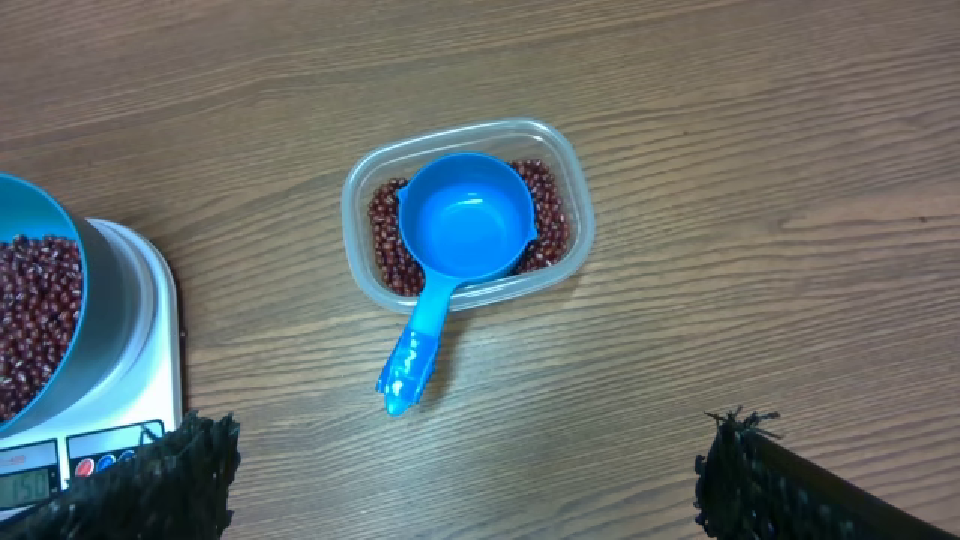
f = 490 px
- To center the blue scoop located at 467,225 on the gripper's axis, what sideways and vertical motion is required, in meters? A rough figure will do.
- left: 0.01 meters / down: 0.05 meters
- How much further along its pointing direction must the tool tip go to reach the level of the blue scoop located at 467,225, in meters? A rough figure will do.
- 0.27 meters
